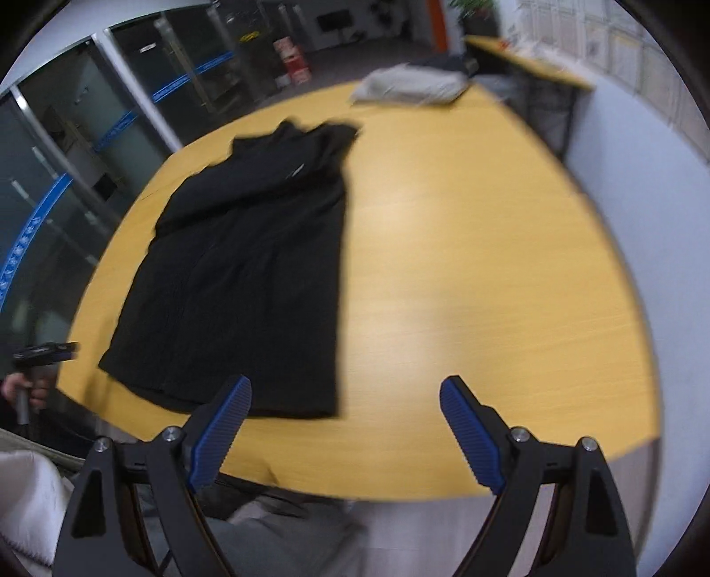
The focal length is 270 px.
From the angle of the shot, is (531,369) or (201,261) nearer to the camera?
(531,369)

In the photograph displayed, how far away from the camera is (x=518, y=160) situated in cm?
38.8

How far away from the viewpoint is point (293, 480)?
0.790ft

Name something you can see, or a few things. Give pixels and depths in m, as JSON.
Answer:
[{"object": "table", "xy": [488, 266], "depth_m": 0.303}]

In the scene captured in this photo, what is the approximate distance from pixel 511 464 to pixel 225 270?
17.65 inches

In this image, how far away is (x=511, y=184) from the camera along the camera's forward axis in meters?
0.36

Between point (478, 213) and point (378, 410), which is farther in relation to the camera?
point (478, 213)

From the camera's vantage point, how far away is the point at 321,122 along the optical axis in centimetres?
64.0

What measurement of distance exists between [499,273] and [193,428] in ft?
1.10

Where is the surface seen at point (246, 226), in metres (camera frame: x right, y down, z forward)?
(-0.182, -0.141, 0.464)

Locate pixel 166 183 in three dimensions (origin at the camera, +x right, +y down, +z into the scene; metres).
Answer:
(-0.684, -0.455, 0.795)

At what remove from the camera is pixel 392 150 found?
47.2cm

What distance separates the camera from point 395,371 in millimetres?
274

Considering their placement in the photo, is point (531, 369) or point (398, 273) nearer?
point (531, 369)

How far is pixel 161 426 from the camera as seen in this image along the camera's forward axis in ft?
1.03

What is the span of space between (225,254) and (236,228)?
0.199 feet

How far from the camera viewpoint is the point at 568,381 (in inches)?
8.30

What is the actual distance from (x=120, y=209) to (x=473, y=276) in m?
3.39
